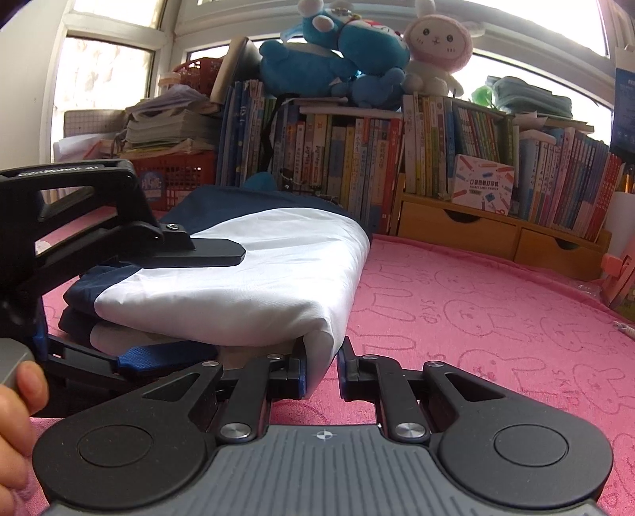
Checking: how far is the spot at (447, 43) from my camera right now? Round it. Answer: 45 cm.
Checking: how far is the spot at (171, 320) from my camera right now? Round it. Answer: 13 cm.
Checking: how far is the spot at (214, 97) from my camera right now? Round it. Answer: 50 cm.
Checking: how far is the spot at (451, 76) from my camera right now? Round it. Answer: 51 cm.
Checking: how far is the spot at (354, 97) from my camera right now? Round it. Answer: 51 cm.
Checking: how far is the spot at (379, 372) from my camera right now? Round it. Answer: 9 cm.
